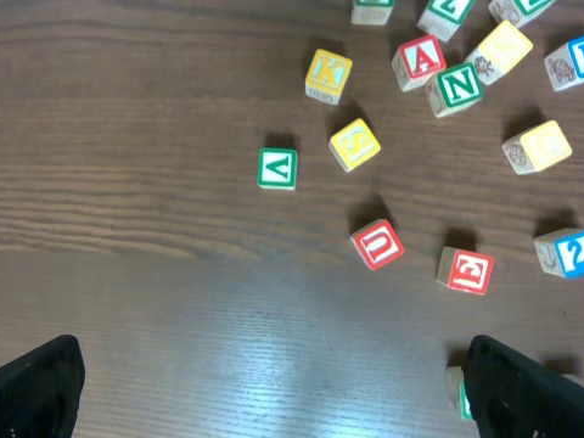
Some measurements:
[request] From this vantage point, how far off is point (360, 248)?
[reply] Maybe 12.5 inches.
[request] From point (488, 65), how far is point (295, 321)?
[reply] Around 10.3 inches.
[request] Checking: how far is point (211, 74) from my camera right now?
[reply] Close to 13.8 inches.
